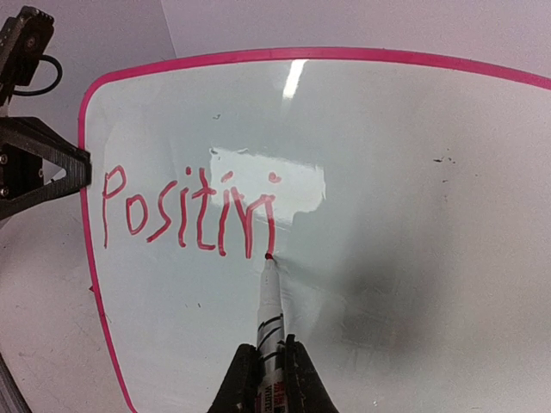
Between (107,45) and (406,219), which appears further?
(107,45)

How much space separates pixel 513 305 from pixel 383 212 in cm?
9.0

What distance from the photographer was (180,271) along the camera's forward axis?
0.505ft

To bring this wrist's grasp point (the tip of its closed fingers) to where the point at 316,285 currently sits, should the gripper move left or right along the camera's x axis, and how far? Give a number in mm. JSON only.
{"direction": "right", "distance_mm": 20}

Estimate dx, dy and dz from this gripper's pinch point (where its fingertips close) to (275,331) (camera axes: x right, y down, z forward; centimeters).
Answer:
(0.0, -0.9, 0.2)

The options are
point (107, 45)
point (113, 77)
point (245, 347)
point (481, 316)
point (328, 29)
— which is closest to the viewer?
point (245, 347)

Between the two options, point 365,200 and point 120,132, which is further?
point 120,132

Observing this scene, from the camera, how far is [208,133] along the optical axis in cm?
13.4

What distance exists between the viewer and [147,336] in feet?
0.562

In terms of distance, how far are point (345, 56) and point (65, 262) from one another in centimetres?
46.4

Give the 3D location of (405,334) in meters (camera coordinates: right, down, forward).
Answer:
(0.068, 0.063, 0.128)

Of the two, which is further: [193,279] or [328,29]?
[328,29]

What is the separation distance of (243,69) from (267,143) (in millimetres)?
36

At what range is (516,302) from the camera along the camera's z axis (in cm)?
11.0

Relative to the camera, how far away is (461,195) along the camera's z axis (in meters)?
0.110

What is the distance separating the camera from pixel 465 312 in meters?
0.118

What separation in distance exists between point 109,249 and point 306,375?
143 mm

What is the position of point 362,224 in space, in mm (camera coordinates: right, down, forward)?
(41, 7, 125)

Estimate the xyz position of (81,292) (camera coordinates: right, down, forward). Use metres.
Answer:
(-0.258, 0.116, 0.341)

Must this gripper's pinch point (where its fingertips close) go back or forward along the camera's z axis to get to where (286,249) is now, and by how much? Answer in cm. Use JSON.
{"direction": "forward", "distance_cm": 4.3}

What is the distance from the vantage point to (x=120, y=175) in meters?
0.152

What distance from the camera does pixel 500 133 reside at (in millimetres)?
99

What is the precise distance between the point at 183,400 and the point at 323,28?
0.622 meters

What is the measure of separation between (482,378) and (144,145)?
0.231 metres

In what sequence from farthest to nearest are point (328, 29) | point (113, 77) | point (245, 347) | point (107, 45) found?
point (107, 45), point (328, 29), point (113, 77), point (245, 347)

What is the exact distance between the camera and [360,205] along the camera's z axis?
4.86 inches

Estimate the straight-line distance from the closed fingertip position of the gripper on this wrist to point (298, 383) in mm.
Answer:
24
